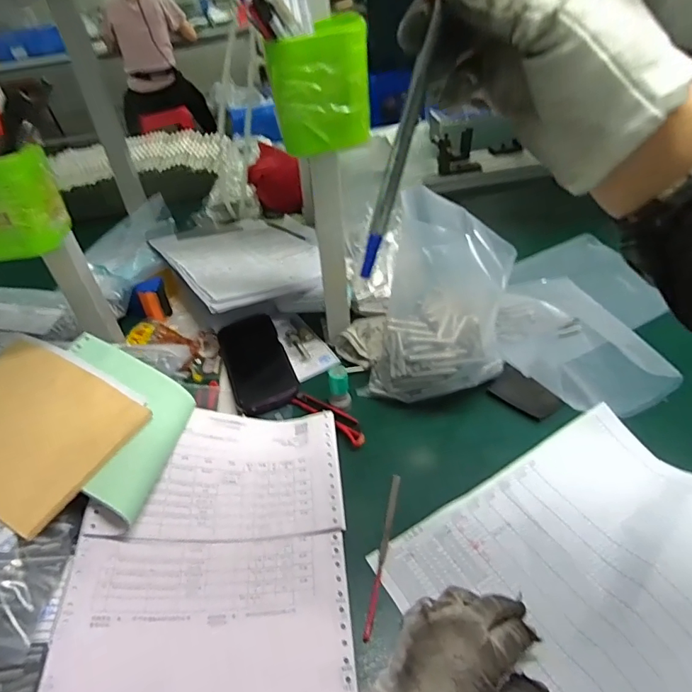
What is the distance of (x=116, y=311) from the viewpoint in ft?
2.315

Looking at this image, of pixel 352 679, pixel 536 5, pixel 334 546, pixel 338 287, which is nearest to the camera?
pixel 536 5

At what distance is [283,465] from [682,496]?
377 millimetres

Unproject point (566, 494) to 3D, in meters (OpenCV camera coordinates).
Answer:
(0.211, 0.143, 0.453)

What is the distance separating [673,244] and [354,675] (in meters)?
0.353

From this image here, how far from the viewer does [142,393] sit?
0.455 m

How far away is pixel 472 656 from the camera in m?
0.309

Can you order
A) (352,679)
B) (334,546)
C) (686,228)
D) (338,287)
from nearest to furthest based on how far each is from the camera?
(686,228) < (352,679) < (334,546) < (338,287)

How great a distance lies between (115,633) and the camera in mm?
356

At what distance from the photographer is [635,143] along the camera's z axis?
19.9 cm

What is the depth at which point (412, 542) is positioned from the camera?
424mm

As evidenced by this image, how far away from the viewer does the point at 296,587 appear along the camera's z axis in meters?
0.396

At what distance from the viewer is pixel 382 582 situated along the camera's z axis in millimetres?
400

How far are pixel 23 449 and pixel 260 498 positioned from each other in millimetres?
225

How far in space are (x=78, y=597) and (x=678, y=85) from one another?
49.7cm

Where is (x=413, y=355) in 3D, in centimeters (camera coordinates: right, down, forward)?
(7.0, 1.1, 49.6)

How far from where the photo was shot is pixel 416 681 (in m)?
0.310

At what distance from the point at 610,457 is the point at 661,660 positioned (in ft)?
0.578

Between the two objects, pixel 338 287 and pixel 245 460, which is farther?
pixel 338 287

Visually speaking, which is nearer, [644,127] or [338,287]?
[644,127]

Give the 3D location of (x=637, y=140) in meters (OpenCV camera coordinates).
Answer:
(0.116, -0.082, 0.198)

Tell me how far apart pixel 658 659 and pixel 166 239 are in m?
0.821

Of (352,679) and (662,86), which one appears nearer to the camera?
(662,86)
